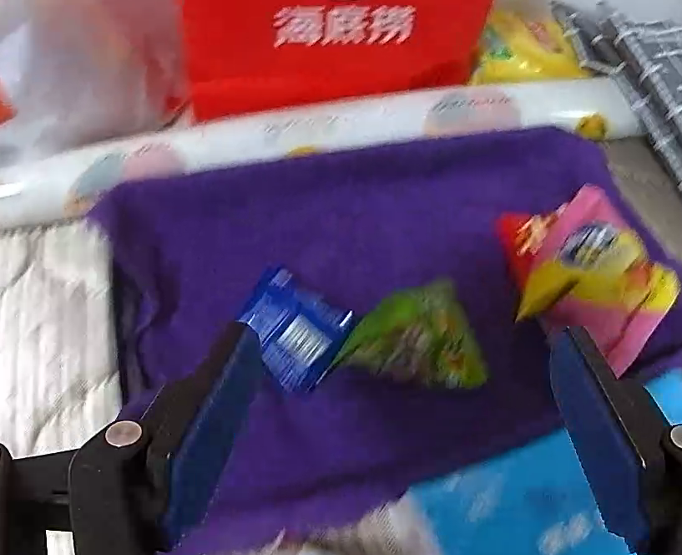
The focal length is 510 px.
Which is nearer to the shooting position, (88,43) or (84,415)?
(84,415)

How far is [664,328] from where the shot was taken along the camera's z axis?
275mm

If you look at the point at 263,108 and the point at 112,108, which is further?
the point at 263,108

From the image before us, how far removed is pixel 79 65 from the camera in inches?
10.75

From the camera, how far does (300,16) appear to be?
309 mm

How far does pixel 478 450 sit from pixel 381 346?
0.072 meters

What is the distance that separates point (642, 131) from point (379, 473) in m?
0.384

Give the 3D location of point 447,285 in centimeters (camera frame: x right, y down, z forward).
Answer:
(6.4, 0.5, 30.4)

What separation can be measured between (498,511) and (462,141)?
0.824 ft

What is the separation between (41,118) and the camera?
0.904ft

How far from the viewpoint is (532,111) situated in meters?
0.362

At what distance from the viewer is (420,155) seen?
0.339 metres

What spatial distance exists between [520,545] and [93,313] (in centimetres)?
25.5

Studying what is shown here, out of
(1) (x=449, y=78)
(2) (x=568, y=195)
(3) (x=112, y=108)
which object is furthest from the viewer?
(1) (x=449, y=78)

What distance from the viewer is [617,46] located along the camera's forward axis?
37.6 centimetres

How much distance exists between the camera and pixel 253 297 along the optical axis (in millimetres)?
277

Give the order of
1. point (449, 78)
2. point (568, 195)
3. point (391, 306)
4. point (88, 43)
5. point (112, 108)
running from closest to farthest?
point (391, 306), point (88, 43), point (112, 108), point (568, 195), point (449, 78)

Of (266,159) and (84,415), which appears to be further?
(266,159)

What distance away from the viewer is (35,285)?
28.9 centimetres

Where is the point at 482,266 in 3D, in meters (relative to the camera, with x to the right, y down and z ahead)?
(0.089, -0.006, 0.316)

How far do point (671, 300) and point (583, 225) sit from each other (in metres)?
0.078

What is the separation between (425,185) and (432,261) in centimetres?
6.3

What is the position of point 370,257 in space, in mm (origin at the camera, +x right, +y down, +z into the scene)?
(18, -13, 316)
